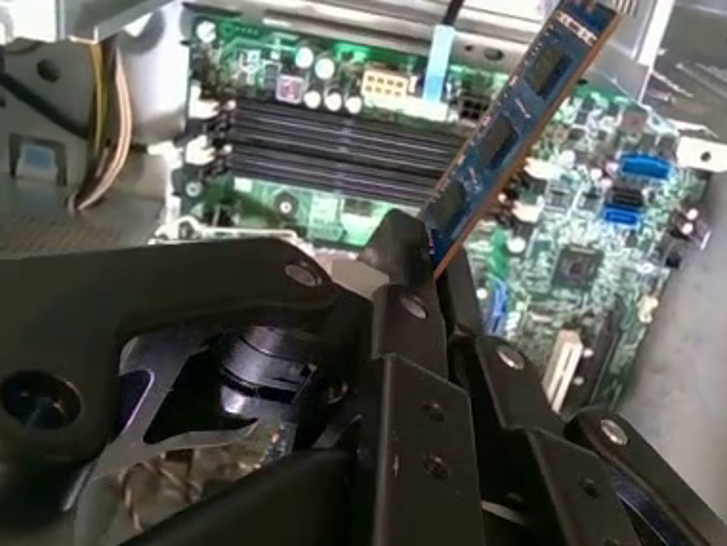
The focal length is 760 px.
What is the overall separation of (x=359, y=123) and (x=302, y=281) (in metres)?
0.234

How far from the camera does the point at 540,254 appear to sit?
1.219 feet

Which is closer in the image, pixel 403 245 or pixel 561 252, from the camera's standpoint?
pixel 403 245

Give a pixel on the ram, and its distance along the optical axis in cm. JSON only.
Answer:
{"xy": [523, 119], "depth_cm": 13.9}

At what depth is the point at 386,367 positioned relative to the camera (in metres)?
0.098

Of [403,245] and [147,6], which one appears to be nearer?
[403,245]

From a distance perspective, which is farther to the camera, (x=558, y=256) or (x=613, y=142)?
(x=558, y=256)

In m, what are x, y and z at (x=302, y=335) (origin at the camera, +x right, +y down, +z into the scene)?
(-0.009, 0.009, 0.112)

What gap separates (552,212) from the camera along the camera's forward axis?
36.1cm

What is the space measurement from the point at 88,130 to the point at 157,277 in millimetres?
283

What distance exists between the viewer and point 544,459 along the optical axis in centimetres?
9.2

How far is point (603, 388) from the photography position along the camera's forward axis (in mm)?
407

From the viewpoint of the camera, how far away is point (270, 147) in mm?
345

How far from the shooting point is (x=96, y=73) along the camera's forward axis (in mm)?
339

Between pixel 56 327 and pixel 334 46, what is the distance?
0.892 feet

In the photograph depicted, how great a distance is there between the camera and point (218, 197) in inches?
14.22

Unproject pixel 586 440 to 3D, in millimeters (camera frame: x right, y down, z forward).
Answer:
(33, 25, 111)

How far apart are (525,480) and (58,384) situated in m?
0.055
